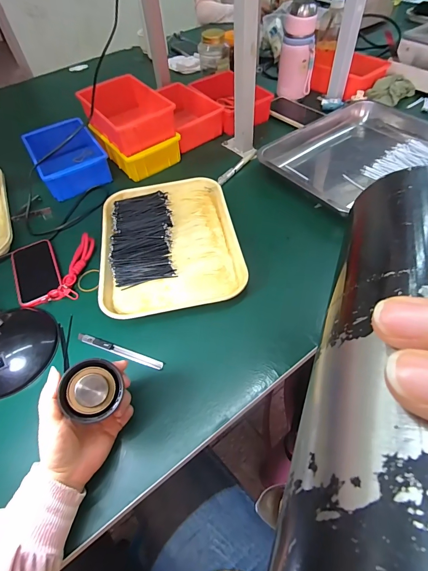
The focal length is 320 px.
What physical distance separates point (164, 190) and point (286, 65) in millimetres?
468

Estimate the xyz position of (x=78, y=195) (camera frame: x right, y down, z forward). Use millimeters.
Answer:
(-282, -187, 659)

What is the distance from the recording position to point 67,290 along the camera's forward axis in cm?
50.3

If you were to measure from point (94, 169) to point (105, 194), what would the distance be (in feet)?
0.172

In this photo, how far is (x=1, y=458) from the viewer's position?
0.386 metres

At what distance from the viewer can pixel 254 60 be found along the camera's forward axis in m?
0.578

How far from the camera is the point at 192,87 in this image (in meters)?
0.809

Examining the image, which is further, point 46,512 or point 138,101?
point 138,101

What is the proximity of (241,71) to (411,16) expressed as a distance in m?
1.108

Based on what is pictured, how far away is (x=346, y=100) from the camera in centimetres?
81.9

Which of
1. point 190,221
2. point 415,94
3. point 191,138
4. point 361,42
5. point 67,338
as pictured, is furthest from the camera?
point 361,42

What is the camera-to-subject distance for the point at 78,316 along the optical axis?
0.487 m

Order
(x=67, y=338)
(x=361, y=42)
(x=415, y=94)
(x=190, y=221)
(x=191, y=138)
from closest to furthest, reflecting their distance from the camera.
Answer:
(x=67, y=338)
(x=190, y=221)
(x=191, y=138)
(x=415, y=94)
(x=361, y=42)

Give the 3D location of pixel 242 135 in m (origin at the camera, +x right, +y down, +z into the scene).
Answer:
(0.062, -0.324, 0.684)

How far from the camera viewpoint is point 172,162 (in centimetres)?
70.5

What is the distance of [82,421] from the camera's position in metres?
0.318

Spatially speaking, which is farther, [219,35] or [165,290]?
[219,35]

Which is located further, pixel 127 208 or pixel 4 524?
pixel 127 208

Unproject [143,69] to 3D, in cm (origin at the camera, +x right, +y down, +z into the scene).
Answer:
(-25.3, -77.4, 113.8)

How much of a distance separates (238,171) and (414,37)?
63.4cm

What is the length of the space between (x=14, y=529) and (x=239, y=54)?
724 millimetres

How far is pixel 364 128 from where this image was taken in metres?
0.756
